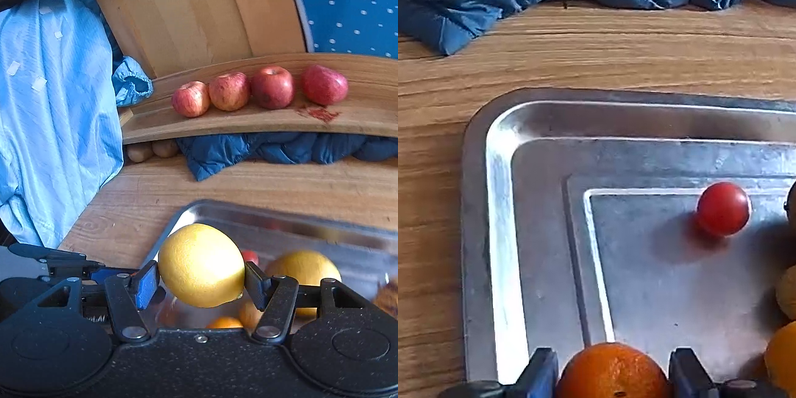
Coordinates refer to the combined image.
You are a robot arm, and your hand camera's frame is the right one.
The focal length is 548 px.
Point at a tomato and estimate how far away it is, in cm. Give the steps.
Position in the image: (723, 207)
Edge pixels: (714, 240), (732, 182)
Span in pixels = √((732 − 714)² + (240 − 182)²) = 61 px
True span ≈ 2.7 cm
Depth = focal length × true span ÷ span in pixels = 548 × 2.7 ÷ 61 = 24.3 cm
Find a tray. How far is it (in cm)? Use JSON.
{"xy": [492, 191], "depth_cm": 22.0}
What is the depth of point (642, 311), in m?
0.217
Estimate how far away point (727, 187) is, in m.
0.238
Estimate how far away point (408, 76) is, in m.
0.265
